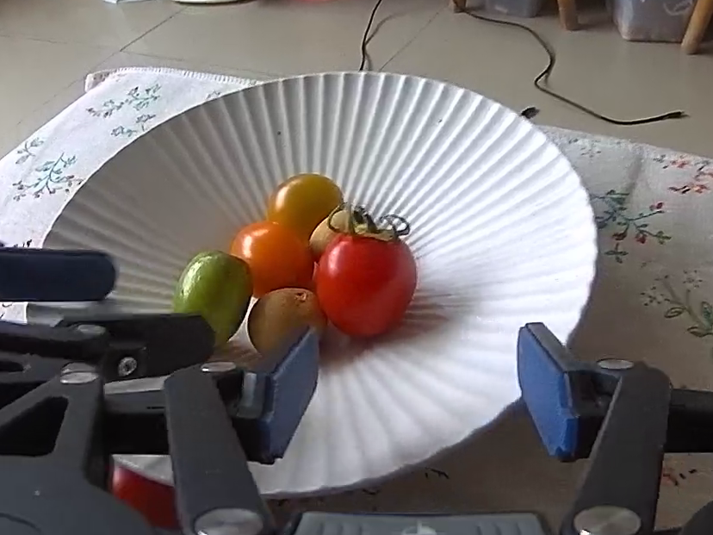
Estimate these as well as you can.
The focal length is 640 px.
Someone told to hand over the right one of the green tomato at (213, 285) and the red tomato at (367, 277), as seen in this photo, gives the green tomato at (213, 285). Was that wrong?
yes
Horizontally speaking, is the red tomato at (367, 277) between the green tomato at (213, 285) and the right edge of the image?
yes
